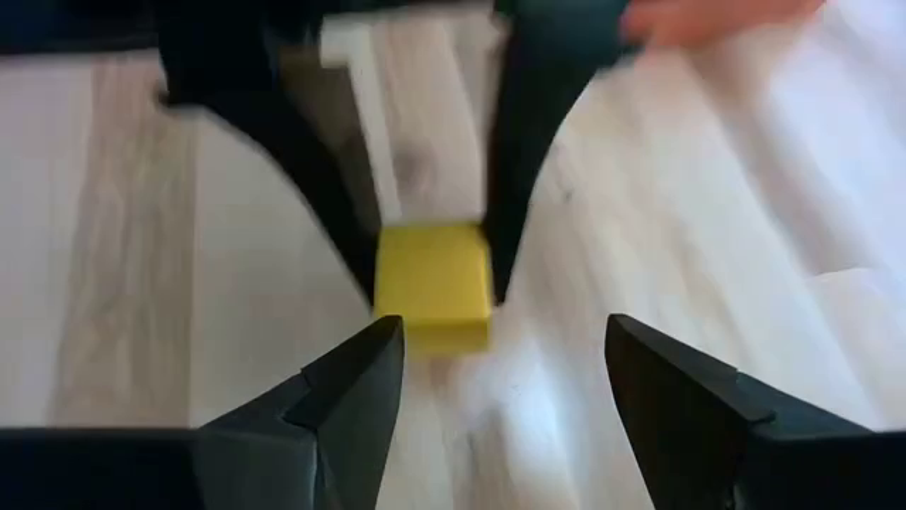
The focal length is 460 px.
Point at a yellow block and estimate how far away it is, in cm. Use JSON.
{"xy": [432, 285], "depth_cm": 11.7}
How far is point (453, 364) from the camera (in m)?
0.175
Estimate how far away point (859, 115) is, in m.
0.250
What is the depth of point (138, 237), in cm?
18.6
